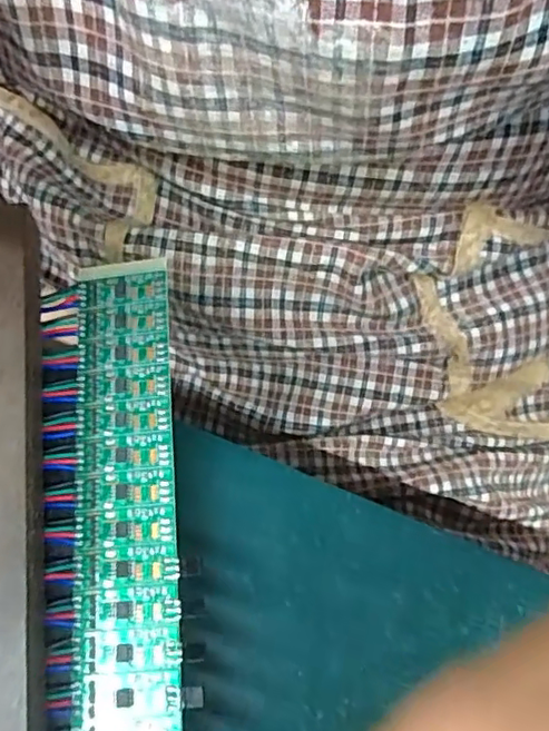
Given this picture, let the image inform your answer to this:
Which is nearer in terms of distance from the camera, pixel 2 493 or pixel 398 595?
pixel 2 493

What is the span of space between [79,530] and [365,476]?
5.94 inches

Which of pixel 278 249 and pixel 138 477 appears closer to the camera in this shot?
pixel 138 477

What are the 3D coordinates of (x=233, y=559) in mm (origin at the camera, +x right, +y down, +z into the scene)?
(-14, 66, 216)

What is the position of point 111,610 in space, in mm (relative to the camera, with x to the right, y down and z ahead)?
(-49, 74, 188)

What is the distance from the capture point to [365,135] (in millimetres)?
207

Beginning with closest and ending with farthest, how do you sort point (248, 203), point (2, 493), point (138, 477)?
1. point (2, 493)
2. point (138, 477)
3. point (248, 203)

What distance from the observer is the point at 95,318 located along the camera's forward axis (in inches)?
8.89

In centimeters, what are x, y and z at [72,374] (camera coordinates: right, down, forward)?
(-7.0, 0.3, 22.0)

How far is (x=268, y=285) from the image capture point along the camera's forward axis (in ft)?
0.919

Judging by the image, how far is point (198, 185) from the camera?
0.266 metres

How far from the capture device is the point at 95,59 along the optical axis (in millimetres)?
207

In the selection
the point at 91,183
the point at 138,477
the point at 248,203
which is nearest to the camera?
the point at 138,477

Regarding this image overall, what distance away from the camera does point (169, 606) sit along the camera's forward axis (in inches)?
7.39

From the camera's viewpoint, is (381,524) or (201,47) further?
(381,524)

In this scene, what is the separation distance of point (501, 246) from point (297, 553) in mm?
157

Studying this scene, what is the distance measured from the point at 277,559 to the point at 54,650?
0.251 ft

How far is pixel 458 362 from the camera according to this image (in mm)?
292

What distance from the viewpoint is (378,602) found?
21.4 cm

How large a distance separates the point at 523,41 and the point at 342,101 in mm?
48

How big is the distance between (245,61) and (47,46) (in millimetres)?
69

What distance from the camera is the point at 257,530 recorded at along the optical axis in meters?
0.221

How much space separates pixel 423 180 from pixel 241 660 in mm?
189
